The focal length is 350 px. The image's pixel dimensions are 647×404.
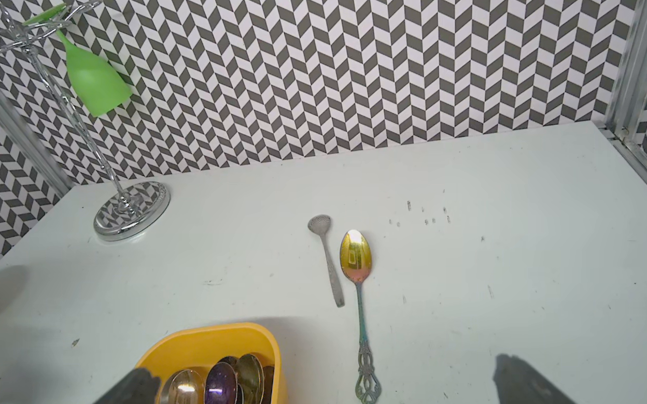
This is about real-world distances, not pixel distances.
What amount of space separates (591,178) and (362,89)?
0.36m

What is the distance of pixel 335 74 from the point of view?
0.60 m

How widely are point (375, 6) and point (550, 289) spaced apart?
43.0 cm

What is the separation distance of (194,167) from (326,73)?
36.3 centimetres

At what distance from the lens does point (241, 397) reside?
0.35 meters

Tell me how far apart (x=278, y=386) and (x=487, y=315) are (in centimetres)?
23.9

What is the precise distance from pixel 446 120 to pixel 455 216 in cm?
20.1

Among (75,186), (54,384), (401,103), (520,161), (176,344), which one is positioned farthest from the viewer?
(75,186)

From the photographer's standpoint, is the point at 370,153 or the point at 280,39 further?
the point at 370,153

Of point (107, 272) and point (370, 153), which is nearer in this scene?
point (107, 272)

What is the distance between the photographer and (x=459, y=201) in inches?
21.03

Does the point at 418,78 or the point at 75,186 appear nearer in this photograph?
the point at 418,78

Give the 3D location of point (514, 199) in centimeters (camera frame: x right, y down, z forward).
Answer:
(27.4, -0.6, 51.8)

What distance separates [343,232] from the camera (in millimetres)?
528

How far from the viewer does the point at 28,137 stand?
29.19 inches

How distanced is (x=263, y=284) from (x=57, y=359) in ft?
0.93

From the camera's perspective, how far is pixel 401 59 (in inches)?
22.73

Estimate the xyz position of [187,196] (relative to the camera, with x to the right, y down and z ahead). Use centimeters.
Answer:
(-26.5, -1.0, 66.7)

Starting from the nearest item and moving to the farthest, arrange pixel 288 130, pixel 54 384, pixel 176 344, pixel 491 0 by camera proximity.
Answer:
pixel 176 344 < pixel 54 384 < pixel 491 0 < pixel 288 130

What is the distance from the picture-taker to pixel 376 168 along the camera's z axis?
2.067 feet

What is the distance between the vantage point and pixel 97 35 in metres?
0.59

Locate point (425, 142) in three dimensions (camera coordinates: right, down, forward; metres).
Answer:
(0.192, -0.107, 0.661)

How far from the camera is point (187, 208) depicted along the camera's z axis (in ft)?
2.11
